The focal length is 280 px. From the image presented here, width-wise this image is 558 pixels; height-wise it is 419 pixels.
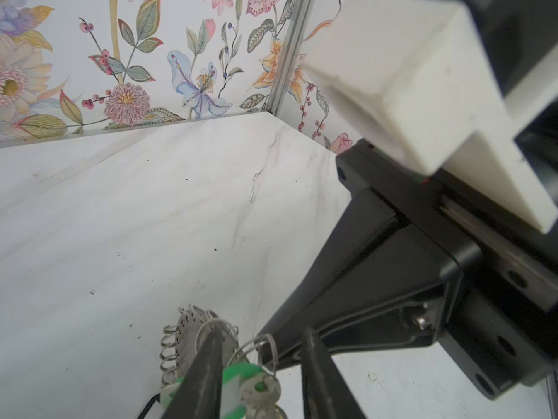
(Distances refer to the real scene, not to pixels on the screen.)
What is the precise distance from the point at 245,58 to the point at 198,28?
169 millimetres

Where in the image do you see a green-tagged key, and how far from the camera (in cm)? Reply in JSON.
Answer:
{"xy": [259, 389], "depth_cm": 11.4}

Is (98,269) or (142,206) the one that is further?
(142,206)

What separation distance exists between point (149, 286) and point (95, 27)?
0.397 meters

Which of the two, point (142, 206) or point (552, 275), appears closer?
point (552, 275)

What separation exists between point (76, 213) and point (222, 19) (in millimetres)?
483

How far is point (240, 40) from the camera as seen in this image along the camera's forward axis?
0.651m

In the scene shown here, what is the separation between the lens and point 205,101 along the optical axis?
26.27 inches

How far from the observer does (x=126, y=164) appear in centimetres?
43.3

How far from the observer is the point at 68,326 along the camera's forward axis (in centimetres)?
24.5

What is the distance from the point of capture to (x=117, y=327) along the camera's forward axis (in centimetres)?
25.9

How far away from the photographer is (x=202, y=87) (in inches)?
25.12

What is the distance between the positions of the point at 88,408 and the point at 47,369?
4.6 cm

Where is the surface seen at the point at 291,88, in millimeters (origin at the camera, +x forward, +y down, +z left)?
(843, -353, -37)

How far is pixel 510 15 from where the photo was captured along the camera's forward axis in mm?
47

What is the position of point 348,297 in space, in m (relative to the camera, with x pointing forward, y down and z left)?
(0.108, 0.030, -0.025)

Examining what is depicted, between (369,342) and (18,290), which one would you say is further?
(18,290)

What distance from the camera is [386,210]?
4.41 inches
